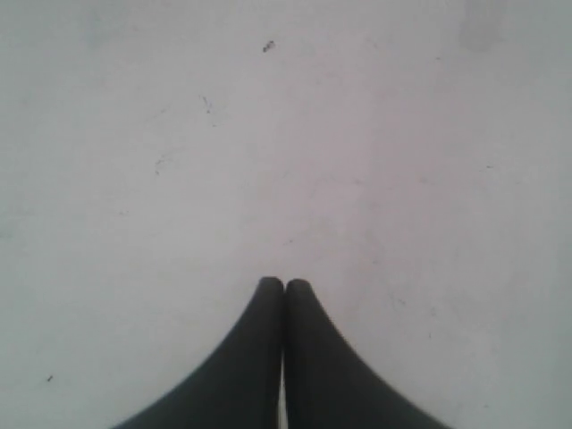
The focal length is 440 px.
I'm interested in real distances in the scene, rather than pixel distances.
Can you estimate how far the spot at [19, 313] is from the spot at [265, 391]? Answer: 17.5 cm.
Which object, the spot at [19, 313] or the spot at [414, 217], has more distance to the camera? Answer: The spot at [414, 217].
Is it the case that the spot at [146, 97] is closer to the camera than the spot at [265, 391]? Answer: No.
